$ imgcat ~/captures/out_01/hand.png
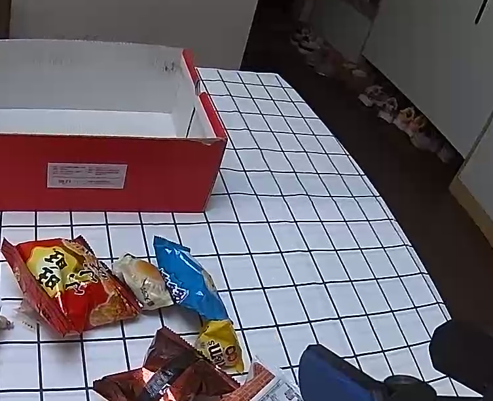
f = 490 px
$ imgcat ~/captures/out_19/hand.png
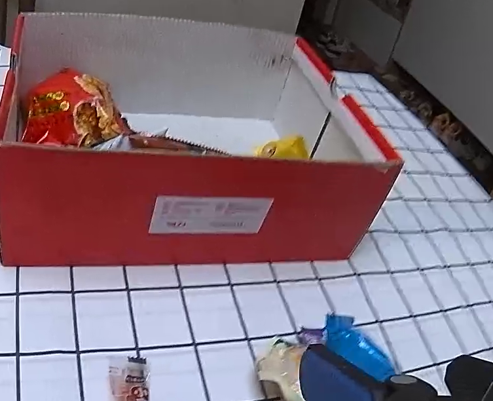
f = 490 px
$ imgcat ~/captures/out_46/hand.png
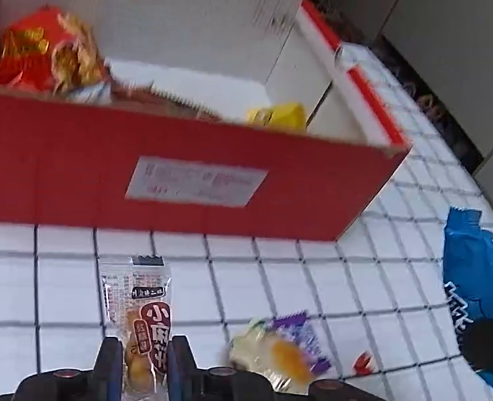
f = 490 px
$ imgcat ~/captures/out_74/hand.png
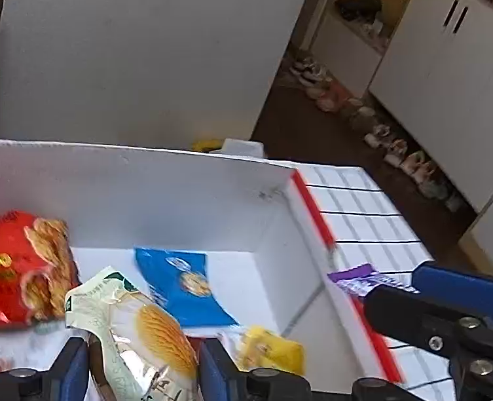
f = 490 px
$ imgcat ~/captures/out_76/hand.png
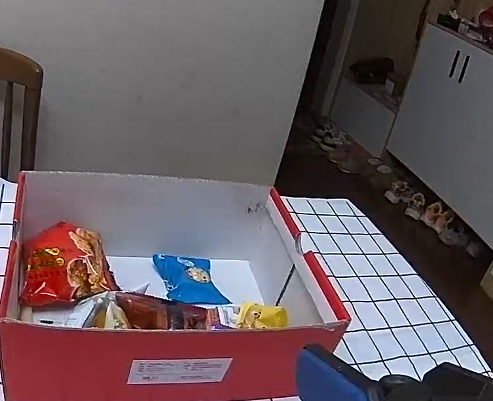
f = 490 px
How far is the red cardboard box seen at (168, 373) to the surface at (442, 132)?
2436 mm
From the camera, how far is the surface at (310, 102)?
3474 mm
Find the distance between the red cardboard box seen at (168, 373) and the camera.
372 mm
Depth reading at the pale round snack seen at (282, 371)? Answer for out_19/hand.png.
282 mm
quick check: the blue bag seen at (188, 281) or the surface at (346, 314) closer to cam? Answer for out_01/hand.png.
the blue bag seen at (188, 281)
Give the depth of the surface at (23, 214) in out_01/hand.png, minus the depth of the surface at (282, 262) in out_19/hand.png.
95 mm
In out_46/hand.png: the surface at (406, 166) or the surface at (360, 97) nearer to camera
the surface at (360, 97)
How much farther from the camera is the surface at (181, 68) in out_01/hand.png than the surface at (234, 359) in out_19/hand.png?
335 mm
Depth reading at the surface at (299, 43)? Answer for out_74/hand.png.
3186 mm
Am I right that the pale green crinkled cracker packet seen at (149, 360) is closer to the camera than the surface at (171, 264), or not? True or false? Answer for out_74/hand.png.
true
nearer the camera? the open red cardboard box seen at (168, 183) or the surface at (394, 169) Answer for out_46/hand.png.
the open red cardboard box seen at (168, 183)
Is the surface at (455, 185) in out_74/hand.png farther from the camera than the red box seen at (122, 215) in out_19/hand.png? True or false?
true
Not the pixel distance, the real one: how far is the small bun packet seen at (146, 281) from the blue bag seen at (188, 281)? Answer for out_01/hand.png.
39 mm
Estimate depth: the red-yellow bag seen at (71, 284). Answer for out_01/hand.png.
390 mm
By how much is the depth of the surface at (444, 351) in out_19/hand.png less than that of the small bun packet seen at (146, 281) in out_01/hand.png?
61 mm
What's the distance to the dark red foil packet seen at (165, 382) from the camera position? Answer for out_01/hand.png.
342 mm
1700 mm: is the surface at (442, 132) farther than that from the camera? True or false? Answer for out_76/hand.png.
true
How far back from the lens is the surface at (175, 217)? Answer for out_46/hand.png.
320 mm
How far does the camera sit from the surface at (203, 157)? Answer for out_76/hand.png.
1502 mm
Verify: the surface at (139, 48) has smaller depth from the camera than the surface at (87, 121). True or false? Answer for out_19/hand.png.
false
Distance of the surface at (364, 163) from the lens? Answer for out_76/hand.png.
2884 mm
